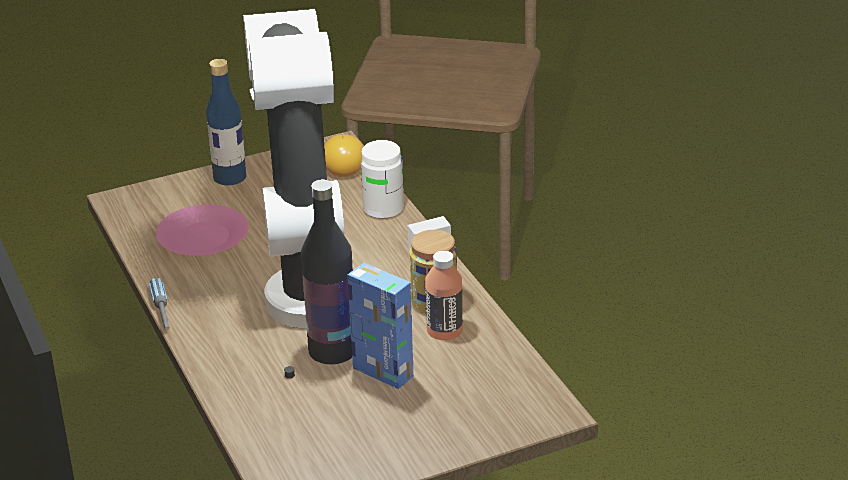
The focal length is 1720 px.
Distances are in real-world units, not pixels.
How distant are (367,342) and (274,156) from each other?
317 mm

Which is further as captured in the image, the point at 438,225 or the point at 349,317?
the point at 438,225

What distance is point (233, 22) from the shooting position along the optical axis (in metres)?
5.61

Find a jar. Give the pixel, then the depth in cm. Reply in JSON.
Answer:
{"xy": [382, 179], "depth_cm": 292.9}

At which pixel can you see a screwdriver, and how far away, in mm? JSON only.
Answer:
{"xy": [159, 299], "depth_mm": 2764}

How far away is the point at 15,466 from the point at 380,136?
8.054 ft

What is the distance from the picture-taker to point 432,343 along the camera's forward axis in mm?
2684

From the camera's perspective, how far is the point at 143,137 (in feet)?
16.43

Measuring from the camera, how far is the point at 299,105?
2.57 metres

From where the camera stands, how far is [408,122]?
13.659 feet

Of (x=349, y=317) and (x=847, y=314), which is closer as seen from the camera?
(x=349, y=317)

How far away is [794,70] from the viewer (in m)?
5.25

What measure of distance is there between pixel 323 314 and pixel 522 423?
0.34 m

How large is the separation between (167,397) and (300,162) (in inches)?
60.75

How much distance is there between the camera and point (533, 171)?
4638mm

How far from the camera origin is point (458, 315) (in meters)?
2.67

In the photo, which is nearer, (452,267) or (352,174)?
(452,267)

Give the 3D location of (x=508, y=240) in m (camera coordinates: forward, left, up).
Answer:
(4.307, -0.211, -0.001)

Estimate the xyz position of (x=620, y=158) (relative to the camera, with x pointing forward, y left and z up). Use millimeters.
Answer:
(4850, -553, 229)
